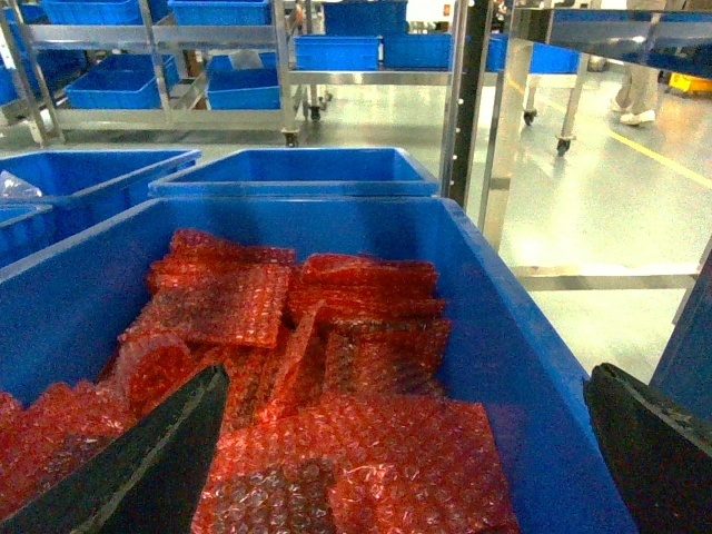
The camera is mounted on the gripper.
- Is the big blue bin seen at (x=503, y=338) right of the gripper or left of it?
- Right
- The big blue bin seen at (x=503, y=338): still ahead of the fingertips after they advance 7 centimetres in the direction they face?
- Yes
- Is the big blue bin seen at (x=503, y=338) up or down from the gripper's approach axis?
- Down
